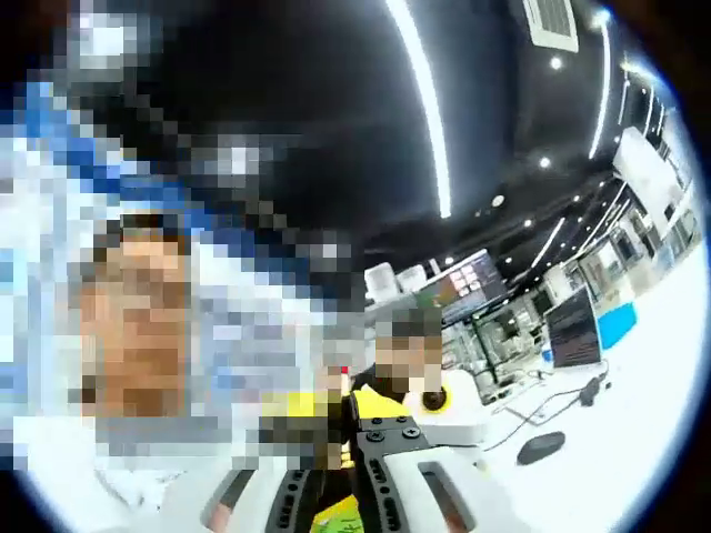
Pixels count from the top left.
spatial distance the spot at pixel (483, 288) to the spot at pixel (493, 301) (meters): 0.114
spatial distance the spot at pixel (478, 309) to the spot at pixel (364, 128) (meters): 1.693
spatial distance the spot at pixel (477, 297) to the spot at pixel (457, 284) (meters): 0.167
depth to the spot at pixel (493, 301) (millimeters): 1305
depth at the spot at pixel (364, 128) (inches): 67.4
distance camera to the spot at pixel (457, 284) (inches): 57.7
